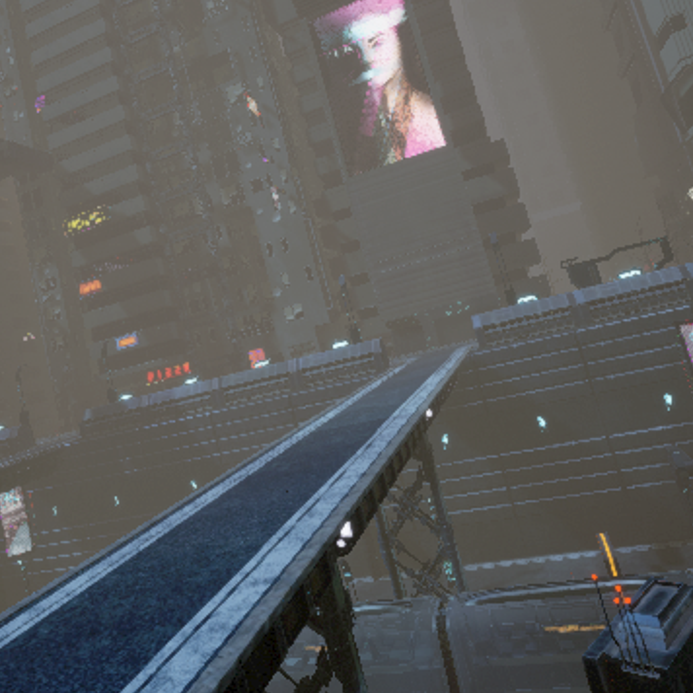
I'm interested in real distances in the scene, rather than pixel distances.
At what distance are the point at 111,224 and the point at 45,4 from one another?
2408 centimetres

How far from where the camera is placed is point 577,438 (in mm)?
38274

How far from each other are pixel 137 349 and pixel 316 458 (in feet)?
143

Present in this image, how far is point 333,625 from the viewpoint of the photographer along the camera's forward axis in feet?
43.5

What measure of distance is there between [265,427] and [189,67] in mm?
35761

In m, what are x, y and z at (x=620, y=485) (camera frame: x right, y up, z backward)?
(14.85, -7.31, -37.62)

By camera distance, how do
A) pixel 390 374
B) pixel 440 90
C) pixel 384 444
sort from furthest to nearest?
1. pixel 440 90
2. pixel 390 374
3. pixel 384 444

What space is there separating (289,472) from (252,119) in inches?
1812

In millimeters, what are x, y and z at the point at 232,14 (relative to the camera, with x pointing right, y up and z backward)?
(-10638, 31035, -53635)

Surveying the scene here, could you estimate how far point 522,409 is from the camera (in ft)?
127

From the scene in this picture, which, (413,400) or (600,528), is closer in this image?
(413,400)

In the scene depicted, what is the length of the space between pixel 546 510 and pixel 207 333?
3208cm

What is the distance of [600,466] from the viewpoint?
3773 cm

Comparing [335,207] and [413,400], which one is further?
[335,207]

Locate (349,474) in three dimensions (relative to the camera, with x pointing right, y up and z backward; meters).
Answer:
(-0.01, -2.60, -13.79)

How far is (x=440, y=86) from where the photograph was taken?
168 feet

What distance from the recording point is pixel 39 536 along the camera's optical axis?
48.1 m

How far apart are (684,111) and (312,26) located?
35.3 metres

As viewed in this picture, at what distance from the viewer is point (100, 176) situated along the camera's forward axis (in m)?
55.6

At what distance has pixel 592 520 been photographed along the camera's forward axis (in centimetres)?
3834

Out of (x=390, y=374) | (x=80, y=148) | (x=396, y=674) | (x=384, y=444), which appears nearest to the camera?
(x=384, y=444)

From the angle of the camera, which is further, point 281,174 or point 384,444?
point 281,174

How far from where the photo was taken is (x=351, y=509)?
11154mm
